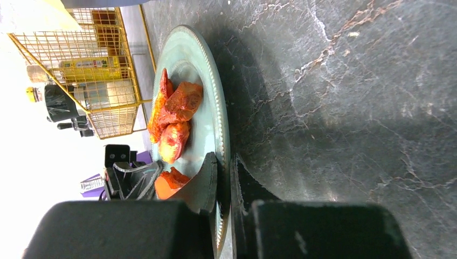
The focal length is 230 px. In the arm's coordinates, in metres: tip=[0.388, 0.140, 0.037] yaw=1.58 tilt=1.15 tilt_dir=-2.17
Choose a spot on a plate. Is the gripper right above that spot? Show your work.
Plate: at (186, 59)
Where the gripper would land: (263, 147)
Offset right in the image ≈ -0.084 m
Offset up in the image ≈ 0.058 m
Image right, in the arm's axes = (cos(yaw), sin(yaw)) = (cos(1.58), sin(1.58)) = (-0.009, 1.000)
Image up, in the arm's axes = (-sin(yaw), cos(yaw)) = (-1.000, -0.009)
Move = offset right * image right + offset up * image up = -0.084 * (-0.009, 1.000) + 0.058 * (-1.000, -0.009) = (-0.057, -0.085) m
New position = tip + move = (0.388, 0.140) + (-0.057, -0.085) = (0.331, 0.055) m
Length of the move = sqrt((-0.057)^2 + (-0.085)^2) = 0.102 m
Lined up (within 0.02 m)? 0.102 >= 0.02, so no
